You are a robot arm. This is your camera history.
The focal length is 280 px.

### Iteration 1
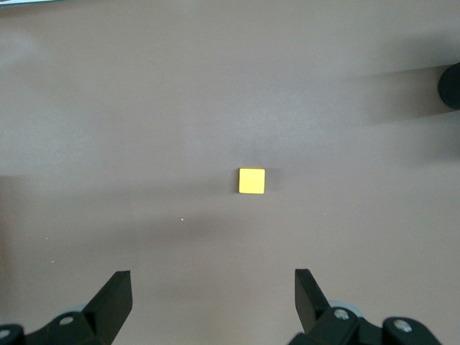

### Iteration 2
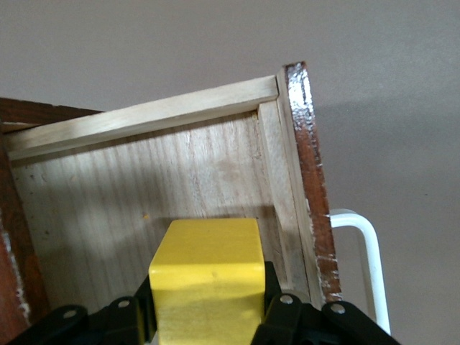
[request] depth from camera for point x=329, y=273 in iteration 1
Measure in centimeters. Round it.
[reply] About 61cm.
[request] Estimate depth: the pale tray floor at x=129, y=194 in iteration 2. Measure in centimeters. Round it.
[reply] About 20cm.
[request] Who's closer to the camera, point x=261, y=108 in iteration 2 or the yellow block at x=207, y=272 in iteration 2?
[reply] The yellow block at x=207, y=272 in iteration 2.
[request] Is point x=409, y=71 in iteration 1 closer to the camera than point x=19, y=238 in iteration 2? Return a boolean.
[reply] False
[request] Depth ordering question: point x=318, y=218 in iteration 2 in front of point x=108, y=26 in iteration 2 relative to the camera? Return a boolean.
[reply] True
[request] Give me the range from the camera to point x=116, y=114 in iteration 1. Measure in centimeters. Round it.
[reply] About 60cm.
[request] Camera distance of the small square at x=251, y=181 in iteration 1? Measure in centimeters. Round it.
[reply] About 55cm.
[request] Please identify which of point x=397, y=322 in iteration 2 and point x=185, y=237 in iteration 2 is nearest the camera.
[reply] Point x=185, y=237 in iteration 2.
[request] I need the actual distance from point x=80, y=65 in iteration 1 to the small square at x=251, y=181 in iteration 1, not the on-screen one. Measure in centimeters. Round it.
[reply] About 44cm.
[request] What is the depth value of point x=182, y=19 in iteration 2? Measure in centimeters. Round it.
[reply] About 29cm.
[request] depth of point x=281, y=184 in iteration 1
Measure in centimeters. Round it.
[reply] About 60cm.
